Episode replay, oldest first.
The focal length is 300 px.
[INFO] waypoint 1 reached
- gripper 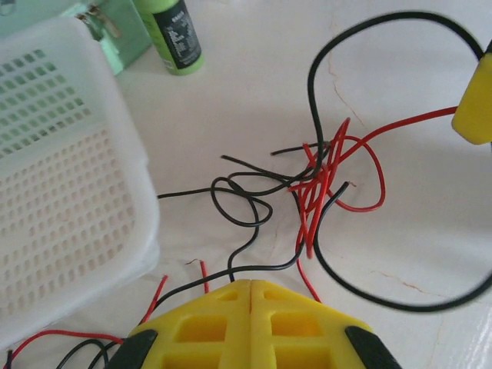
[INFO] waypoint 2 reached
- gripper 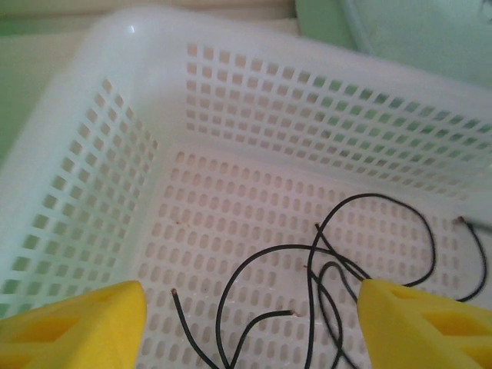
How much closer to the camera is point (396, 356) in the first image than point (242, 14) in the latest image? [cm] 12 cm.
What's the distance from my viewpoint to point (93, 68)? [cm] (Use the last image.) About 16 cm.
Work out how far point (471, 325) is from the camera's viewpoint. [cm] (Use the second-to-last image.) About 21 cm.
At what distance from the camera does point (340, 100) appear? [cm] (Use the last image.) About 20 cm.
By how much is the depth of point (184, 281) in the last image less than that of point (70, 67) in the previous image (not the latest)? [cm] 7 cm.
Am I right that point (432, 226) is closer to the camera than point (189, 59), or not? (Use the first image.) Yes.
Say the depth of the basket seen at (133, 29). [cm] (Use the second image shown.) About 17 cm.
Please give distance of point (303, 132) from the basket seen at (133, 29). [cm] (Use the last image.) About 13 cm.
